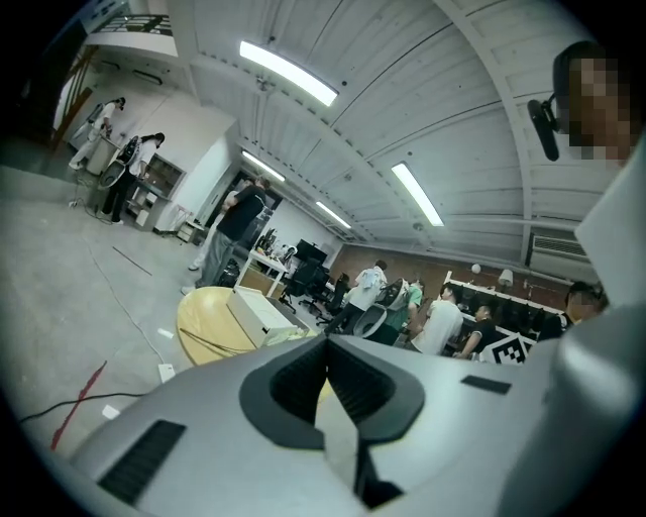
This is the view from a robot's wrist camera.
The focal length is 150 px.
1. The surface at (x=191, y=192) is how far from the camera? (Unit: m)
The camera depth at the surface at (x=191, y=192) is 2.49m.
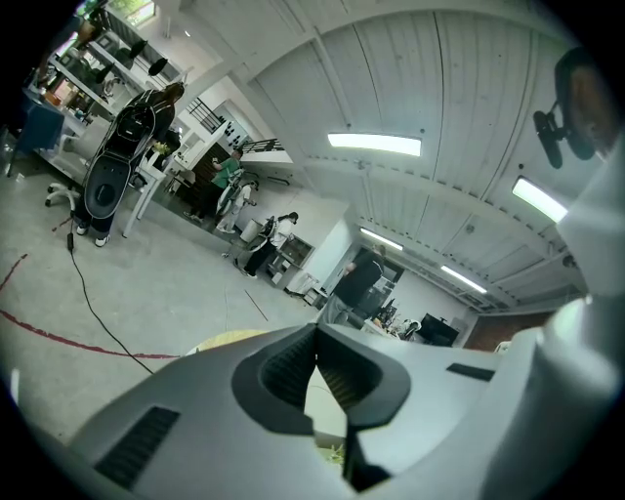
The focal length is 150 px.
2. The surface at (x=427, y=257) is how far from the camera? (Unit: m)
The camera depth at the surface at (x=427, y=257) is 3.11m.
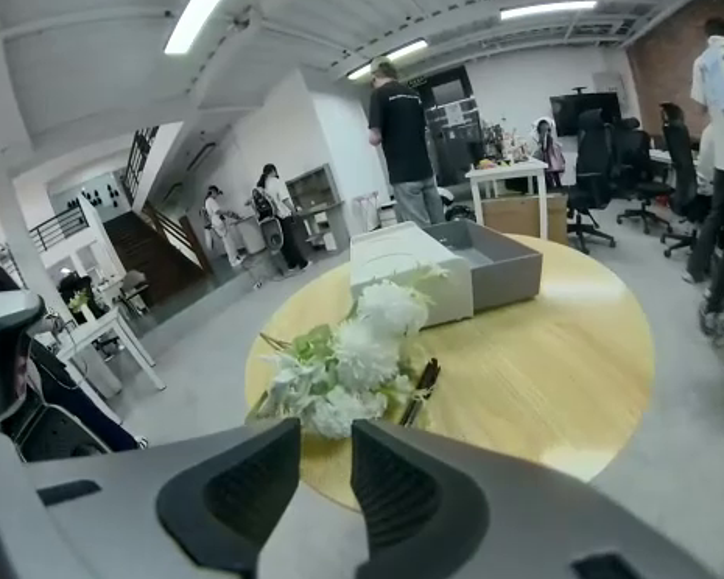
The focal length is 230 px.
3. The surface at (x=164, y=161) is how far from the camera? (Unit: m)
The camera depth at the surface at (x=164, y=161) is 3.10m.
